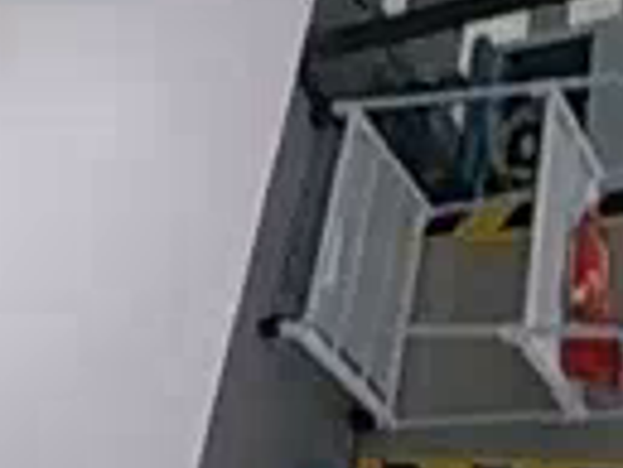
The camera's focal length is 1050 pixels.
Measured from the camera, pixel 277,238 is 2.10 m away.
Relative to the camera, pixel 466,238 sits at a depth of 2.45 m.
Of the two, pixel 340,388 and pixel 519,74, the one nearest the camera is pixel 340,388.
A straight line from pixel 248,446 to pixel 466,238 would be 0.78 m long.
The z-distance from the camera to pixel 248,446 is 1.94 m.
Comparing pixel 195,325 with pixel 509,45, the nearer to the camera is pixel 195,325.
